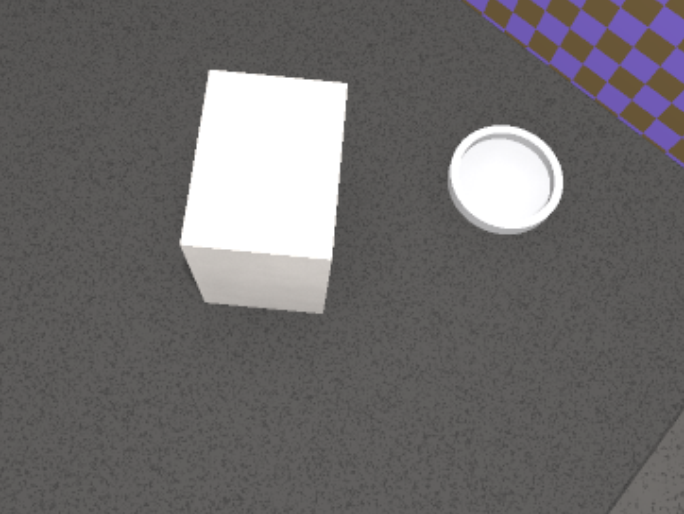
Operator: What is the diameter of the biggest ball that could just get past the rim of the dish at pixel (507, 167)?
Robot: Approx. 1.7 in
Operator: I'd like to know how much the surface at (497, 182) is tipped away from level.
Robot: Approx. 0 degrees
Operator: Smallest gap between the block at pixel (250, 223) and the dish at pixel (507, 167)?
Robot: Approx. 2.0 in
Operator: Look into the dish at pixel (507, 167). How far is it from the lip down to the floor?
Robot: Approx. 0.2 in
